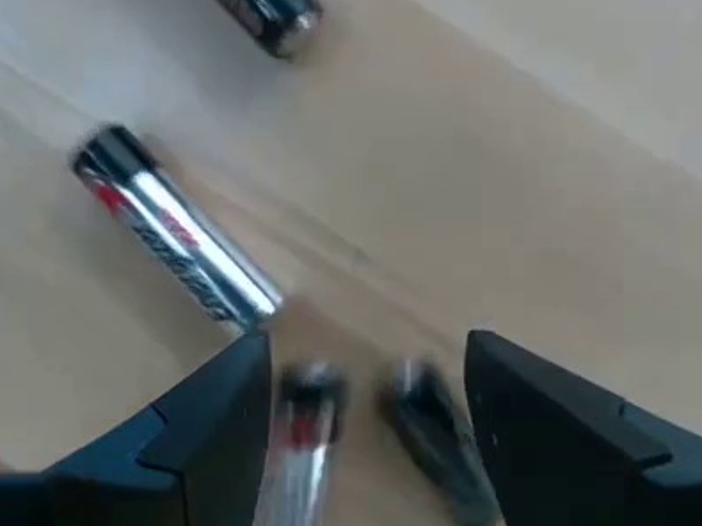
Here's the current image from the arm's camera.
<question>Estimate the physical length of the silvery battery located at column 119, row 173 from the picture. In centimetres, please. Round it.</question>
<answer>~5 cm</answer>
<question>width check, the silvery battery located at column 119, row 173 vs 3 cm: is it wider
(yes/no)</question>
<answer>No</answer>
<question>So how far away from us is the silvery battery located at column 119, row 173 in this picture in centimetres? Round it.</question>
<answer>~11 cm</answer>
